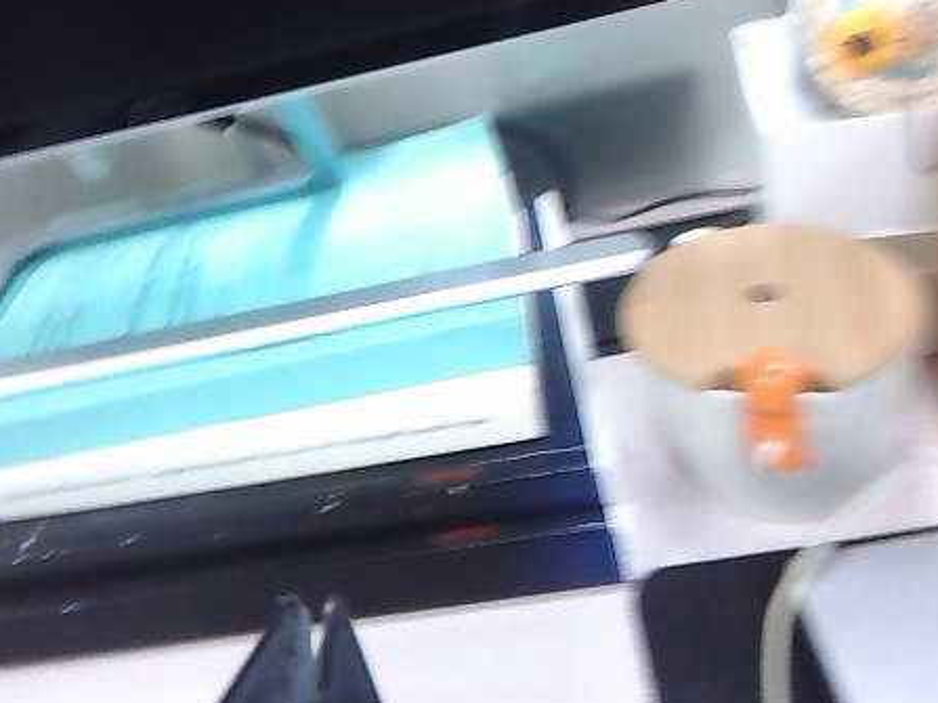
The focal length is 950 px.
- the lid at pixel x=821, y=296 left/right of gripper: right
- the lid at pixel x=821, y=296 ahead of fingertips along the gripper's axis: 23.4 centimetres
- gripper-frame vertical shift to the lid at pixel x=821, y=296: 12.1 centimetres down
